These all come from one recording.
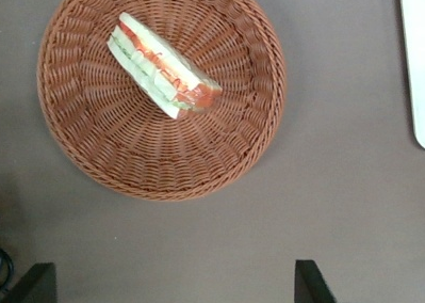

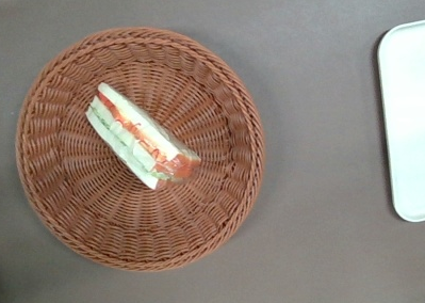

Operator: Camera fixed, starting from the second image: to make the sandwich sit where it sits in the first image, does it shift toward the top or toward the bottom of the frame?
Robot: Toward the top
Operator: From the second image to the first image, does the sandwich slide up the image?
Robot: Yes
